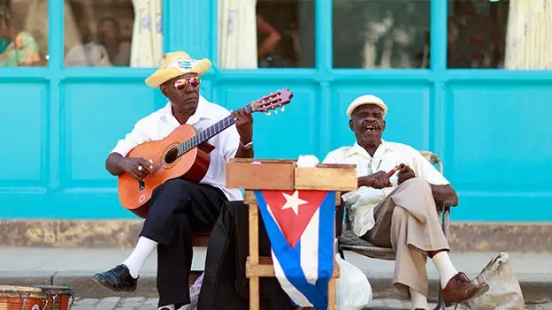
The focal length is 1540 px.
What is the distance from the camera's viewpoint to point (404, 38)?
39.8 ft

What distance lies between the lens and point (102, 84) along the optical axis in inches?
459

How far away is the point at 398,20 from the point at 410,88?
2.50 feet

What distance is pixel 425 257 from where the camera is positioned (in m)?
8.09

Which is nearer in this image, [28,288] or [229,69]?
[28,288]

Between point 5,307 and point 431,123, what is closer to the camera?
point 5,307

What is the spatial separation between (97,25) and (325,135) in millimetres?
2072

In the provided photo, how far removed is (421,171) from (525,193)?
119 inches

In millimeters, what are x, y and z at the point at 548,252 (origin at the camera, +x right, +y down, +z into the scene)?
(1981, 706, 11199)

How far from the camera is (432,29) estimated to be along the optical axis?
11780mm

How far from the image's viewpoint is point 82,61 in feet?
39.3

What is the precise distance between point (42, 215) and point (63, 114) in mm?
786

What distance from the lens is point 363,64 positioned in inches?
472

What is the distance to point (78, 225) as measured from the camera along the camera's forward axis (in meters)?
11.3

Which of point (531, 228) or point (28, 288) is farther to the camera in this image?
point (531, 228)

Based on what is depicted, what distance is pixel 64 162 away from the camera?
1166 cm

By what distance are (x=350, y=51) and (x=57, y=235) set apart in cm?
268

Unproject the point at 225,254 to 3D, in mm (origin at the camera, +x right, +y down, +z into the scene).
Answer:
(-262, 514, 7931)

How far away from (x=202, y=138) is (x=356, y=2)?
414 centimetres

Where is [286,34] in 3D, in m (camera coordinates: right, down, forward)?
(0.08, -0.94, 12.09)

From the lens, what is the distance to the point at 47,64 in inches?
470
